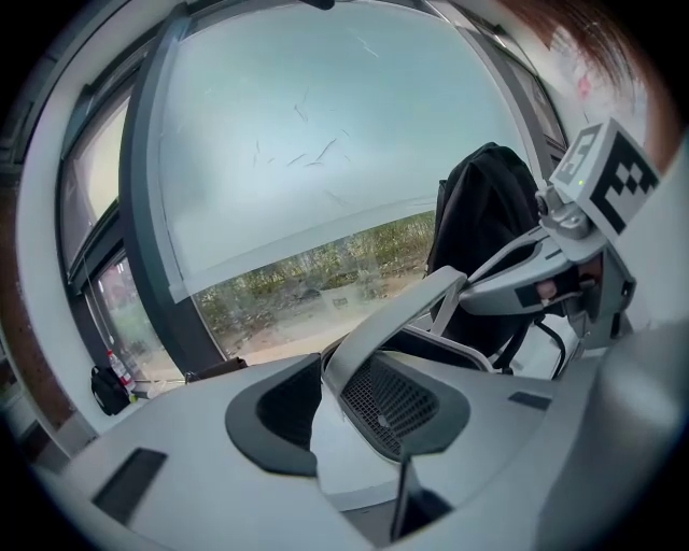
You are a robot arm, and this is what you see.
Prompt: Which one is closer up, the point at (198, 279) or the point at (279, 341)? Tell me briefly.
Response: The point at (198, 279) is in front.

Prompt: depth from camera for the point at (207, 269)
Tell me briefly.
Response: Close to 36 cm.

Prompt: what depth is the point at (279, 255) at
Tell me briefly.
Response: It's 39 cm away.

Prompt: What is the true 3D distance from the point at (207, 269) to the point at (279, 341)? Tell me briefly.
Response: Approximately 30 cm.

Prompt: In this picture, how far from the camera is the point at (313, 194)? Tell me briefly.
Response: Somewhere near 38 cm.

